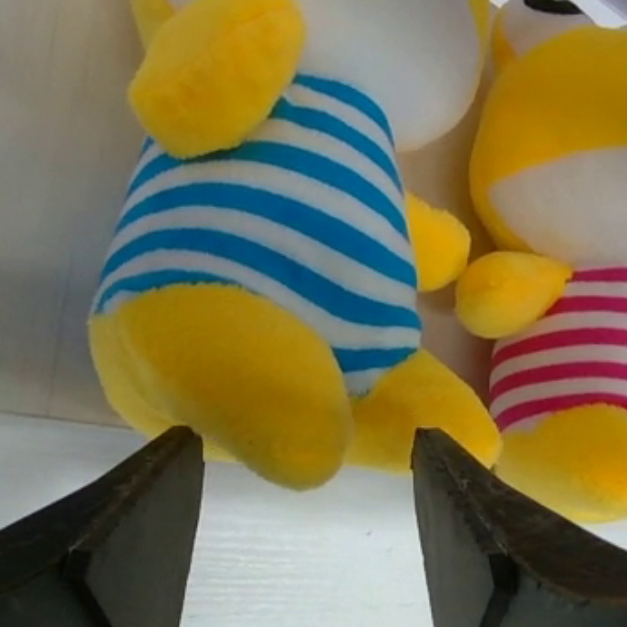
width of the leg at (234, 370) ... 2.9 centimeters
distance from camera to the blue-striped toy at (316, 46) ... 15.3 centimeters
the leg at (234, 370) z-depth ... 13.6 centimeters
